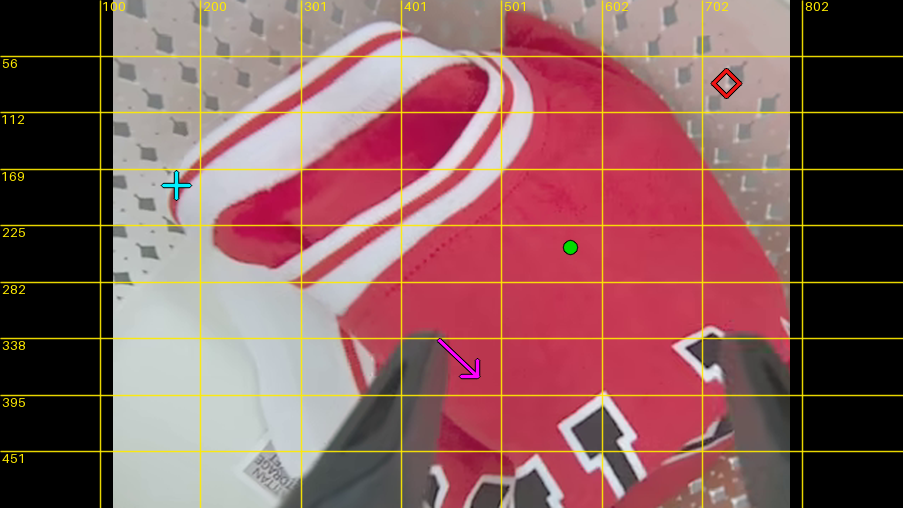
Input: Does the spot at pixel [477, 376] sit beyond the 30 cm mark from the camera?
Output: Nope
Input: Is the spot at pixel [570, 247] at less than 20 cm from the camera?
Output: Yep
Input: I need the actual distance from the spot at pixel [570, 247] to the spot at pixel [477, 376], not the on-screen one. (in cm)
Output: 4.0 cm
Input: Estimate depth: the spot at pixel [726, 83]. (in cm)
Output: 18.3 cm
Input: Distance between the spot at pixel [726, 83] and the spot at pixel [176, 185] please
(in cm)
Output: 15.4 cm
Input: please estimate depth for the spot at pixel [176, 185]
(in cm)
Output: 20.8 cm
